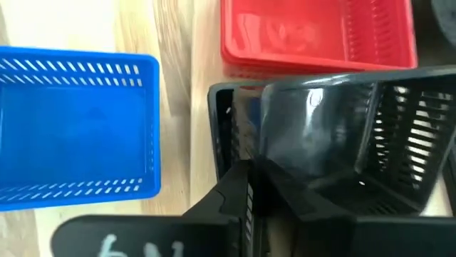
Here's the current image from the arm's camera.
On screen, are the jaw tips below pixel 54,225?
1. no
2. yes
1. no
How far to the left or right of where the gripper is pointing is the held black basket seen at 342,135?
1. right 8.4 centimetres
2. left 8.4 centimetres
1. right 8.4 centimetres
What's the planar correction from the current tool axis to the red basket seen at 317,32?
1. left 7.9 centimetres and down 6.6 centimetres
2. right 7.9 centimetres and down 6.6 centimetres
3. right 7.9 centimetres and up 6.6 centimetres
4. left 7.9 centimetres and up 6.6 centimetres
3. right 7.9 centimetres and up 6.6 centimetres
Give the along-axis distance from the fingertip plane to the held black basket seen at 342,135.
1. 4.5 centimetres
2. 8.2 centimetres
2. 8.2 centimetres
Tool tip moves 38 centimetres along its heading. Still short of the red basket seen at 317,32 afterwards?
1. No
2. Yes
1. No
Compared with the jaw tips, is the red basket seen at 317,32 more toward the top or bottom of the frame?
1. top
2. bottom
1. top
